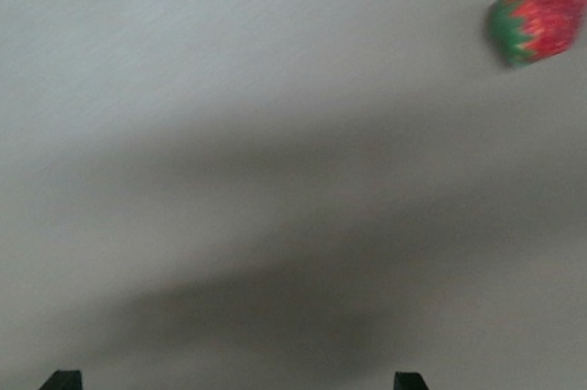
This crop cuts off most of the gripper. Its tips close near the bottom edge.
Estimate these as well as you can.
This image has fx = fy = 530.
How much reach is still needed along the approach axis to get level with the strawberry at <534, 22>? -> 0.053 meters
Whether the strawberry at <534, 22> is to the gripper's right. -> yes
